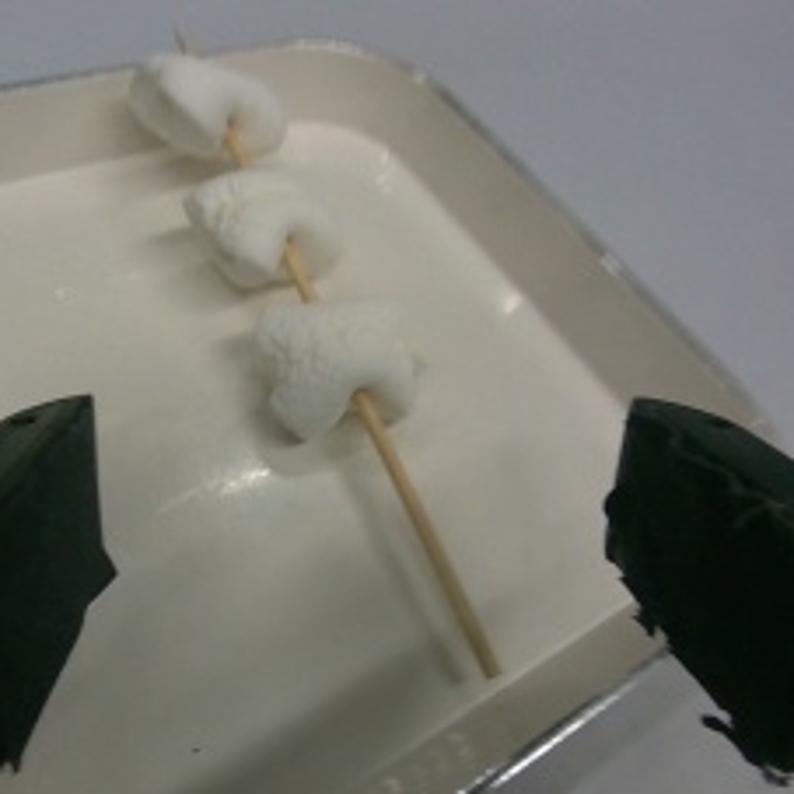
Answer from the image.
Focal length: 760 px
The thin wooden skewer near (365, 407), when compared with the white marshmallow near (190, 96) in the photo, sits on the right.
The white marshmallow near (190, 96) is the target; the vertical direction the thin wooden skewer near (365, 407) needs to travel in the image is up.
